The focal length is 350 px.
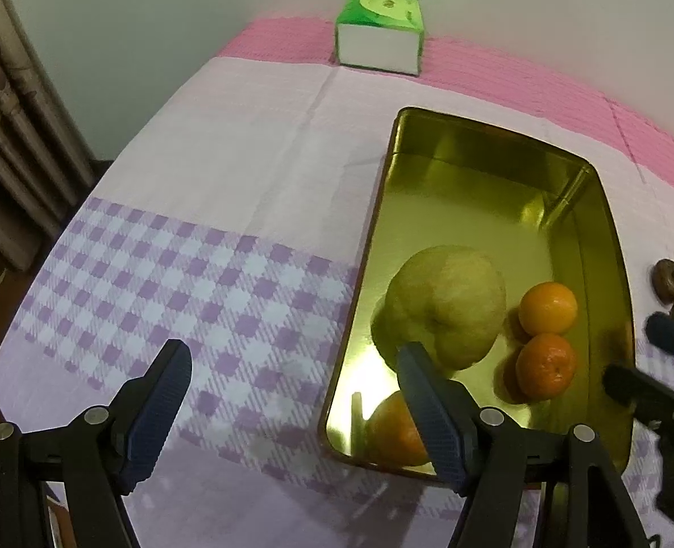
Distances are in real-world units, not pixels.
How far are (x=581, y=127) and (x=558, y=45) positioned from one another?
137 millimetres

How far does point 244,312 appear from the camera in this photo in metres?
0.201

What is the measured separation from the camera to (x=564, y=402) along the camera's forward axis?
17.8 cm

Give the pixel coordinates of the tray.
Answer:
(382, 209)

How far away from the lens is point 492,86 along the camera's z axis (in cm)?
33.7

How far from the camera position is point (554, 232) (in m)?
0.237

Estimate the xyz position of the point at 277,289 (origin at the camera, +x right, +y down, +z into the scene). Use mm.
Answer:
(-36, 10, 208)

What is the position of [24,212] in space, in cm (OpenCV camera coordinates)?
(-84.5, -15.7, 65.8)

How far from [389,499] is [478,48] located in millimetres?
510

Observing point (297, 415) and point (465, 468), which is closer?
point (465, 468)

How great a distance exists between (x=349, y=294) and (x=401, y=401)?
0.077 meters

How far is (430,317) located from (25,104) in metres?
1.006

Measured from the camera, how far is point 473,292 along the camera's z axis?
14.8 centimetres

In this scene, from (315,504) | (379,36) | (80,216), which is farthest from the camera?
(379,36)

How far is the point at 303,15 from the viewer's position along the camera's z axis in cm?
40.1

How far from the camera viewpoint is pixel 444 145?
250 mm

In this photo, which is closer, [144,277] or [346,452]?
[346,452]

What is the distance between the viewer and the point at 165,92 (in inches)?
22.84
